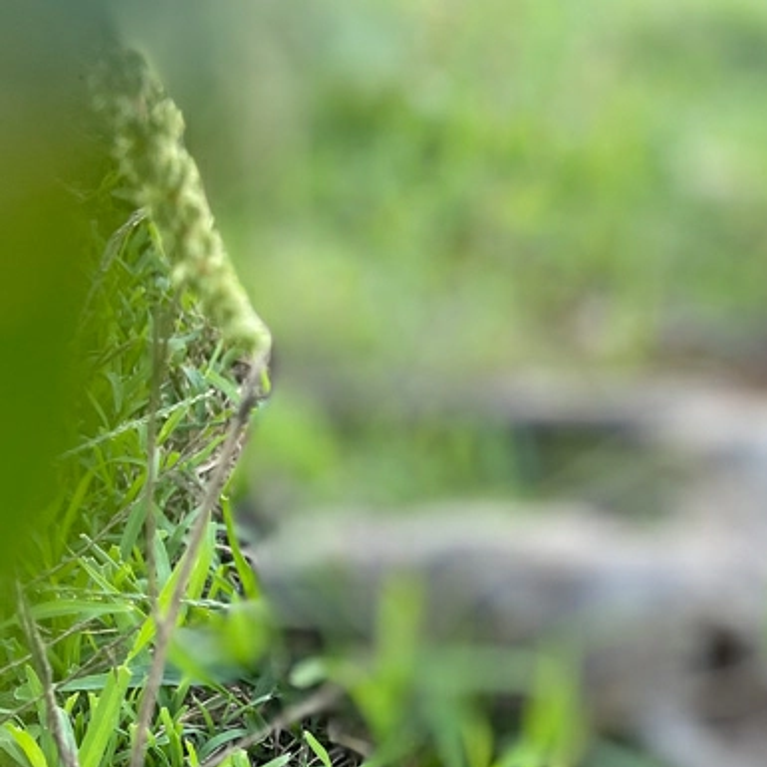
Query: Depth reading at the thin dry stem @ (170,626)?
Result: 0.561 metres.
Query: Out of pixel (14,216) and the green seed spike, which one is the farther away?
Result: The green seed spike.
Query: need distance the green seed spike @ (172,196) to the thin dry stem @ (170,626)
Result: 0.105 metres.
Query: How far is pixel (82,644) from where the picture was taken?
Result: 0.656 metres.
